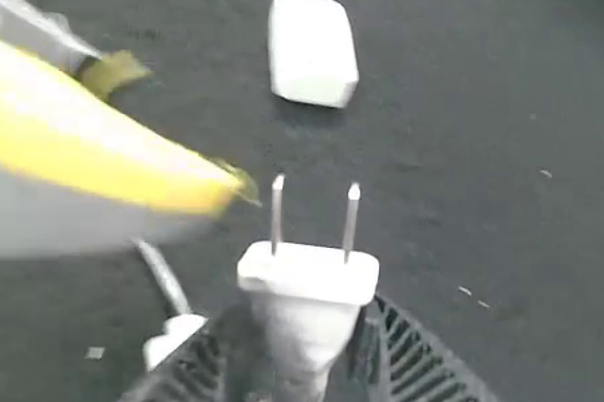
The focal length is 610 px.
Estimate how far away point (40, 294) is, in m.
0.188
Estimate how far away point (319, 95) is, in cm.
25.5
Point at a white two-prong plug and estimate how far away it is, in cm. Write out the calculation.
Pixel: (310, 290)
Edge pixels: (238, 270), (355, 320)
Size in pixels = √((355 − 238)² + (320 − 270)²) = 127 px
Real size ≈ 2.4 cm
Distance = focal length × real size ÷ size in pixels = 610 × 2.4 ÷ 127 = 11.5 cm
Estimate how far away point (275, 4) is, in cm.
26.8
